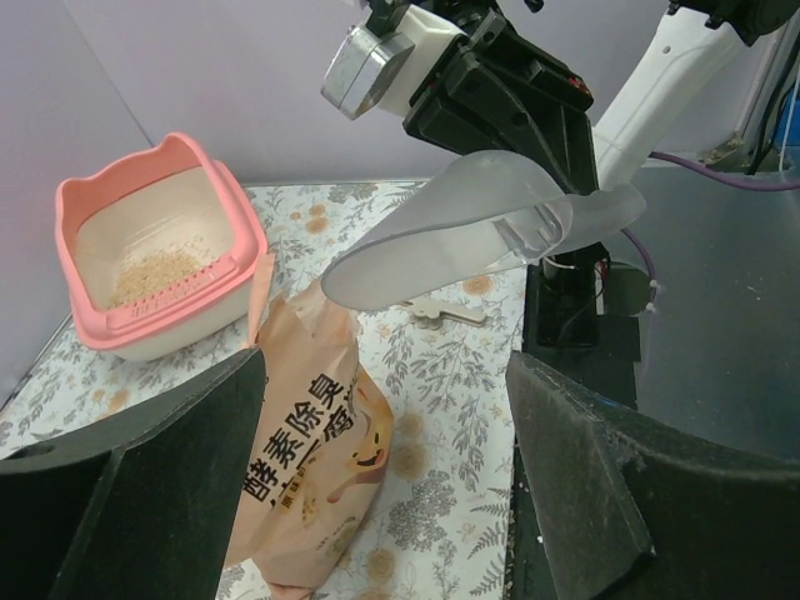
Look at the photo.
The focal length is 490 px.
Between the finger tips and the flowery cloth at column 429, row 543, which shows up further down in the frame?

The flowery cloth at column 429, row 543 is further down in the frame.

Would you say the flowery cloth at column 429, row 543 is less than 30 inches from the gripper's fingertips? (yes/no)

Yes.

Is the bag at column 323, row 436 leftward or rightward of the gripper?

It's left for the bag at column 323, row 436.

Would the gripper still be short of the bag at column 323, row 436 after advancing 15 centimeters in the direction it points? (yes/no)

No.

